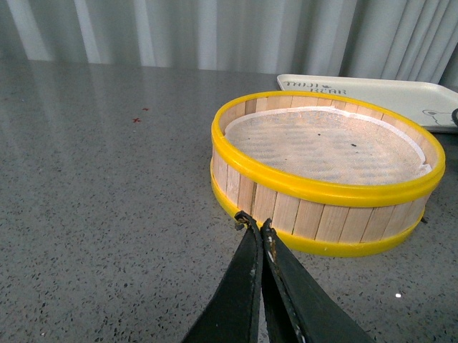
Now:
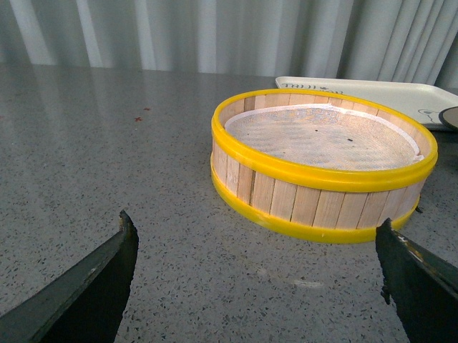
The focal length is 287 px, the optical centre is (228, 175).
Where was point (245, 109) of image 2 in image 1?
[246, 112]
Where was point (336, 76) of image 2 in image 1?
[339, 73]
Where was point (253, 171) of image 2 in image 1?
[254, 182]
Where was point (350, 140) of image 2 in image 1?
[353, 145]
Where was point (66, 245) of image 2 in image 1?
[62, 258]
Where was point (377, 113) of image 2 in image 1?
[382, 118]
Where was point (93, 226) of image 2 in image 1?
[89, 238]
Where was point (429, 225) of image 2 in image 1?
[434, 236]
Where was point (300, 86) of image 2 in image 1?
[302, 84]
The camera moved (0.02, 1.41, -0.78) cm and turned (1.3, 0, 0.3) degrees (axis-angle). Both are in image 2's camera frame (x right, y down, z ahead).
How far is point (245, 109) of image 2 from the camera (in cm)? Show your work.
In image 1: (246, 112)
Lens distortion: small
Without the rotation = (246, 112) rotated by (-1.3, 0, -0.3) degrees = (246, 119)
Shift in y = 119 - 109 = 10 px
Pixels from centre = 119 - 175 = -56 px
Depth = (focal length * move down - pixels from centre * move ahead) / shift = (287 * 1.41 - (-56) * (-0.78)) / 10 = (404.67 - 43.68) / 10 = 360.99 / 10 = 36.1 cm
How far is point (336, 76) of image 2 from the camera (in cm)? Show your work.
In image 1: (339, 73)
Lens distortion: small
Without the rotation = (339, 73) rotated by (-1.3, 0, -0.3) degrees = (338, 80)
Shift in y = 80 - 76 = 4 px, too small to triangulate
Estimated depth ~ 74.5 cm
